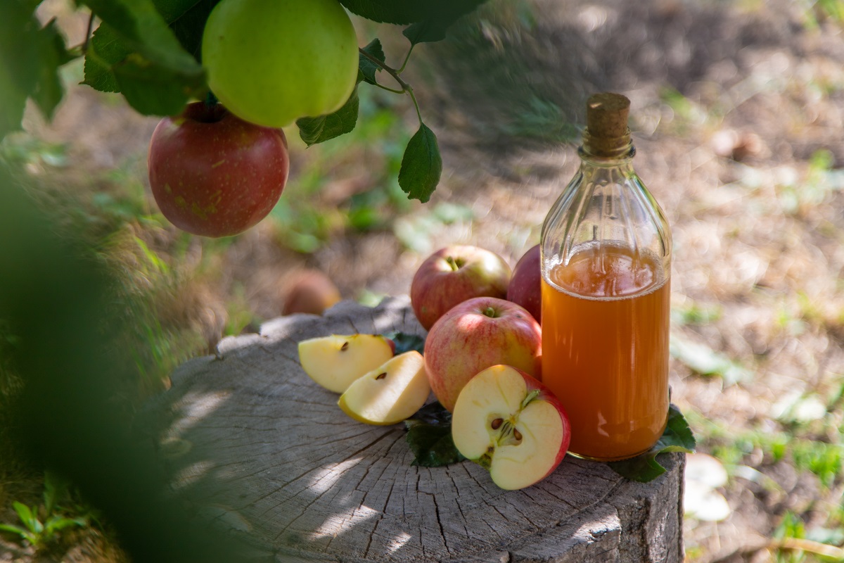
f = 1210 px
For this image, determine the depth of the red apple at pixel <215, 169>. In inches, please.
23 in
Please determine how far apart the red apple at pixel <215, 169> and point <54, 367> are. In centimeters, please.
23 cm
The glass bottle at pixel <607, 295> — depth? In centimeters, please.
74 cm
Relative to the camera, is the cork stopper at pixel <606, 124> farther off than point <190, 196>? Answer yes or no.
yes
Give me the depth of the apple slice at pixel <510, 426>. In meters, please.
0.75 m
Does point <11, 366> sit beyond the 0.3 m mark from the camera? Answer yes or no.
yes
